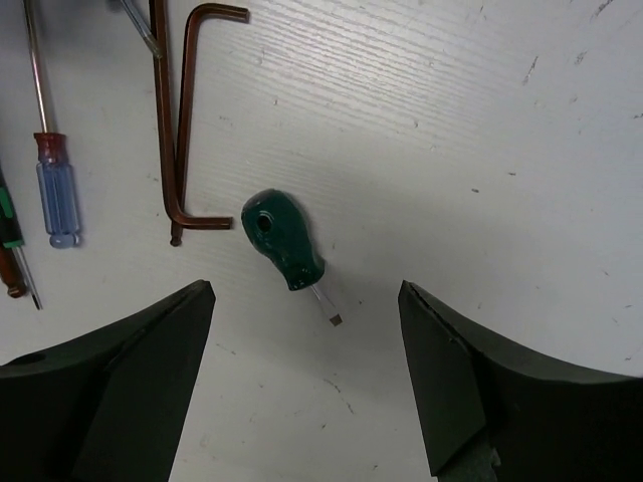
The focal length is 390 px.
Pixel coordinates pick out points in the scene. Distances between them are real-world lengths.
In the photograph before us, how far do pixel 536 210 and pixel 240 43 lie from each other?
0.637 feet

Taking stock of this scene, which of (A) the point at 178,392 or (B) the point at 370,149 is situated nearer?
(A) the point at 178,392

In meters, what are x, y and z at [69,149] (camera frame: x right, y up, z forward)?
(-0.160, 0.062, 0.248)

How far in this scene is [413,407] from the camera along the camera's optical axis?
274 millimetres

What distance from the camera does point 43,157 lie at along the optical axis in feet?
0.786

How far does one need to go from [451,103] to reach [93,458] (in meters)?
0.219

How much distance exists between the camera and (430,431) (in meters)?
0.110

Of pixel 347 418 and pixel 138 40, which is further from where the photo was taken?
pixel 347 418

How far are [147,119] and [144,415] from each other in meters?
0.196

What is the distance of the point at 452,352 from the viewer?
92 millimetres

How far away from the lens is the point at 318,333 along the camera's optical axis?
266mm

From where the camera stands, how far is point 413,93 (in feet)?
0.712

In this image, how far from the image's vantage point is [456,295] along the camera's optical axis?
0.811 feet

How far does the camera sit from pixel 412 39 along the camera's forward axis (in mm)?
209

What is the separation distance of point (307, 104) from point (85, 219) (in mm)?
166

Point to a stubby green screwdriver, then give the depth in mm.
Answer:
(279,235), 218 mm

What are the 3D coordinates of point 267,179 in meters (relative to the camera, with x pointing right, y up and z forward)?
(-0.033, 0.041, 0.240)

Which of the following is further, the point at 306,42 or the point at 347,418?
the point at 347,418
